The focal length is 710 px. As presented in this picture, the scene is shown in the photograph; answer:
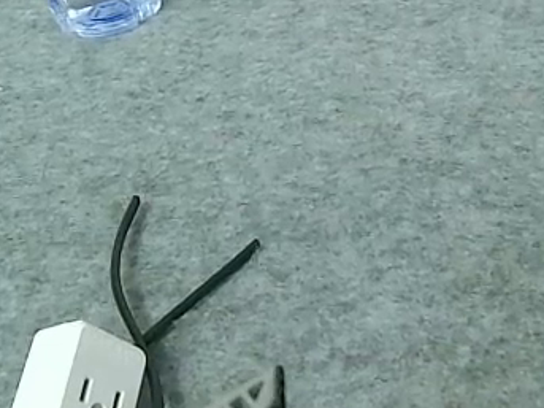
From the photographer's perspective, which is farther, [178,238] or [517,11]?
[517,11]

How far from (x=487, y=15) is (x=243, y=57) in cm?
13.5

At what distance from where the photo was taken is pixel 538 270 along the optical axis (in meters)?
0.254

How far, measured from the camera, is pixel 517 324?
9.38 inches

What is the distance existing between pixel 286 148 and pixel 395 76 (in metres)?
0.074

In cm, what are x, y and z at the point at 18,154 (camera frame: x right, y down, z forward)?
(-11.8, -2.2, 35.6)

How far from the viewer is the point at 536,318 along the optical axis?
0.239 m

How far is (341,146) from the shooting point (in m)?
0.325

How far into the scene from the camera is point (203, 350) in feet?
0.829

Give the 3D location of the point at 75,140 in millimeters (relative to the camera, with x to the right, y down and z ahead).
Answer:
(-92, -29, 359)

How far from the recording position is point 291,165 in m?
0.321

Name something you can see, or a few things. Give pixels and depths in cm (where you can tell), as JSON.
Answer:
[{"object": "white outlet socket", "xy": [76, 397], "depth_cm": 21.0}, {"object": "short black cord", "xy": [216, 280]}]

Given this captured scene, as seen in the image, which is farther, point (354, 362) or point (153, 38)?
point (153, 38)

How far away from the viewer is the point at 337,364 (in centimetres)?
23.9

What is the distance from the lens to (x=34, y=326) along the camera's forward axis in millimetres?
274

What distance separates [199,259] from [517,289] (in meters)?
0.123

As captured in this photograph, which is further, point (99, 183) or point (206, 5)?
point (206, 5)

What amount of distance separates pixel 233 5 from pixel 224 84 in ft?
0.270
